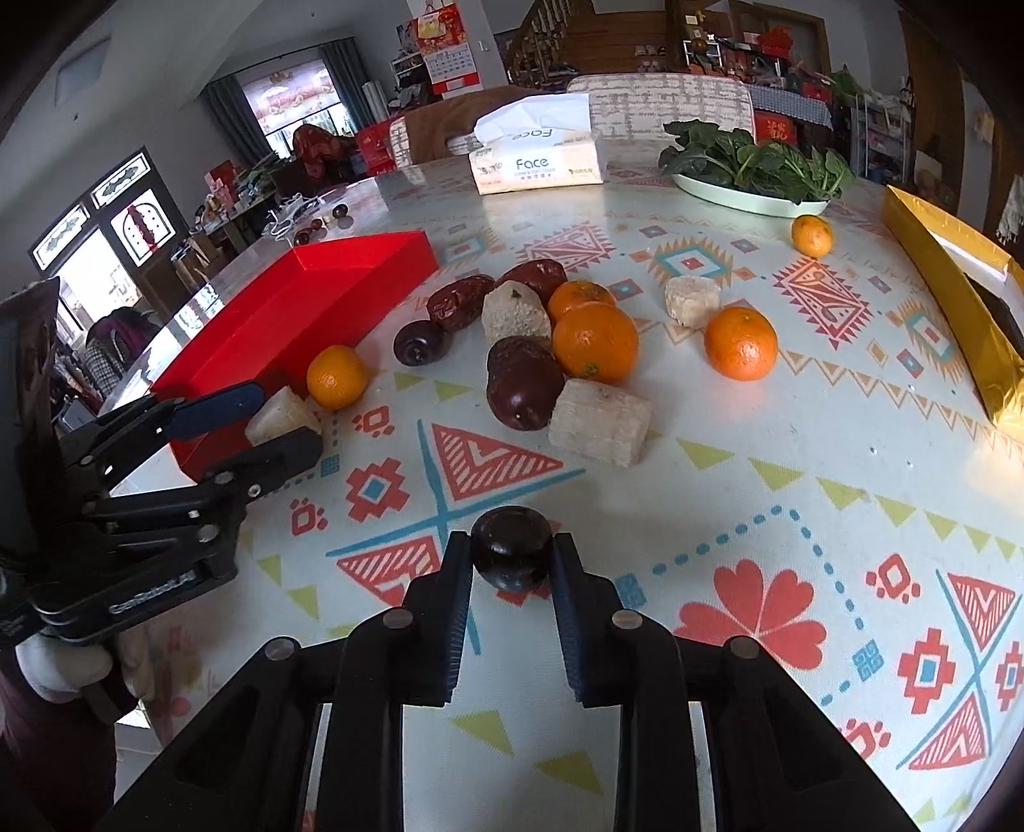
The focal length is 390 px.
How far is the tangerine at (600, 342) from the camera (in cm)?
16.1
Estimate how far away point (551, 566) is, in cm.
10.9
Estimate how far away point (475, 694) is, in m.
0.109
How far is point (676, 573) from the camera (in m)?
0.116
